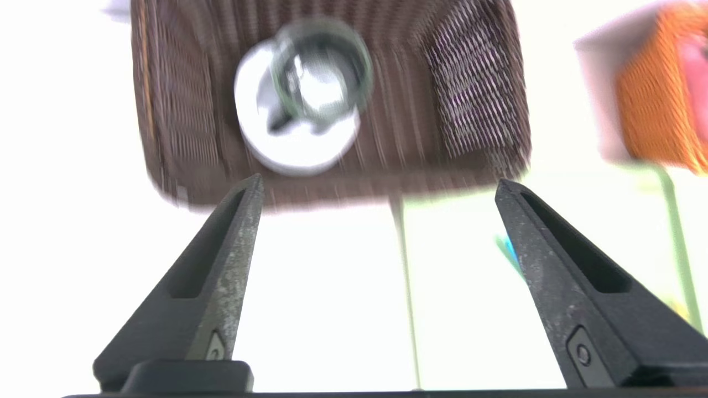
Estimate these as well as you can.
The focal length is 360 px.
1. Check which of pixel [404, 21] and pixel [648, 223] is farther from the camera.
Pixel [648, 223].
2. What's the distance to pixel [259, 147] from the camera position (inches)?
11.9 inches.
3. Tell me the distance from the camera to pixel [207, 27]. Use inches.
12.6 inches.
4. Camera-to-pixel [112, 78] range (inches)?
12.8 inches.
